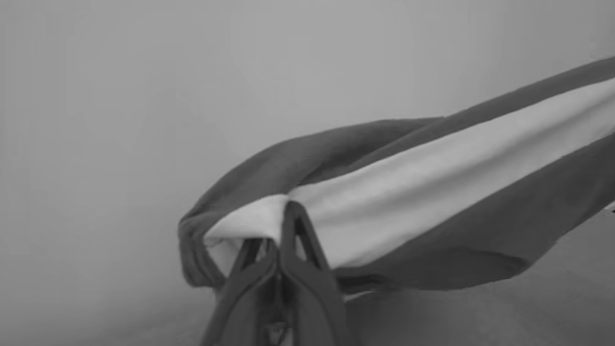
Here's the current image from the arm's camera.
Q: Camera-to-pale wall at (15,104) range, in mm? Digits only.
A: 265
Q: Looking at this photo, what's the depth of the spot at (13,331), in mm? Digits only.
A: 313
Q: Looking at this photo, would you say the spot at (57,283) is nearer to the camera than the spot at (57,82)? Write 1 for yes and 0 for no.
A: 0
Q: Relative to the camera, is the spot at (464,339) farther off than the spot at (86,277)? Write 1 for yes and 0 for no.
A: 0
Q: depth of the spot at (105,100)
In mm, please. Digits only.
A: 303
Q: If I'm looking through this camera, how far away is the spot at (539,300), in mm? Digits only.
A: 353
